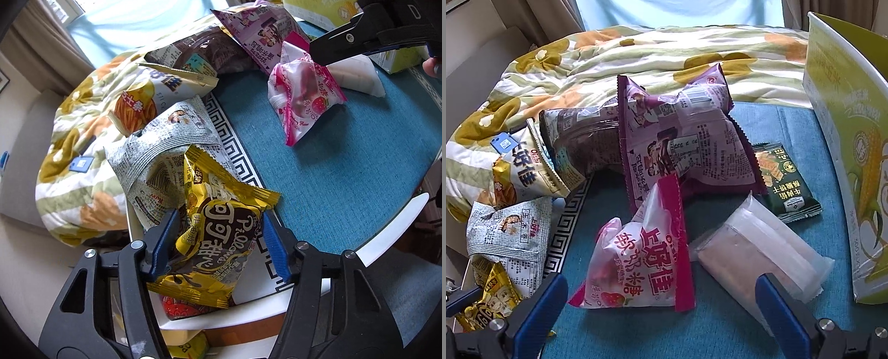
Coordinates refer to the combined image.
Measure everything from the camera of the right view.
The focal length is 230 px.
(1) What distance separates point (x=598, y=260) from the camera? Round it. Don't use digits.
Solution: Fourteen centimetres.
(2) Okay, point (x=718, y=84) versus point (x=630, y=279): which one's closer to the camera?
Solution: Point (x=630, y=279).
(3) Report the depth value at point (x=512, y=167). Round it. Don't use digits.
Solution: Nineteen centimetres.
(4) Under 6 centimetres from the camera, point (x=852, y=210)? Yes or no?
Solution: No.
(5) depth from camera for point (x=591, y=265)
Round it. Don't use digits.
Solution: Fourteen centimetres.
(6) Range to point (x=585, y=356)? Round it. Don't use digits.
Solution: Fourteen centimetres.
